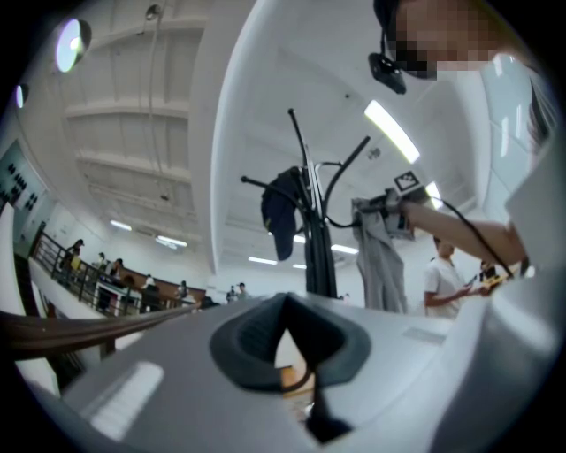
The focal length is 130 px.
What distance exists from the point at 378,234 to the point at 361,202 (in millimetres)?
112

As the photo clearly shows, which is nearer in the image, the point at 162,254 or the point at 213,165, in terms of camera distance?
the point at 213,165

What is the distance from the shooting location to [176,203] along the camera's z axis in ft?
10.875

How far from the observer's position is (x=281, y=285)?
618.2 cm

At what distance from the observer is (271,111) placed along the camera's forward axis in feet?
5.916

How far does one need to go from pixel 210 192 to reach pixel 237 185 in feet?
6.240

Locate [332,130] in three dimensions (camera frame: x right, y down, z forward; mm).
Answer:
(866, -1744, 2025)

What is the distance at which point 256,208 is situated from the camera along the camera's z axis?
3713 millimetres

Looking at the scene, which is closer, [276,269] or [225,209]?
[225,209]

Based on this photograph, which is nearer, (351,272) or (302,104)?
(302,104)

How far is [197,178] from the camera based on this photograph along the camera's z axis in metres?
1.099

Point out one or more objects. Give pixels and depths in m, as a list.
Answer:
- rack (316, 239): 0.258 m

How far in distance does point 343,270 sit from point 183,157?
7233mm

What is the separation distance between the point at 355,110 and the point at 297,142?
1174mm

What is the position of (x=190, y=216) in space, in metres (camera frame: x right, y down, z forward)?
(-2.972, -0.335, 3.726)

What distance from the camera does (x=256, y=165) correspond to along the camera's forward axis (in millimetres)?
2693

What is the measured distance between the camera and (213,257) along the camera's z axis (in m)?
3.083

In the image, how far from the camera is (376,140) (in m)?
2.028
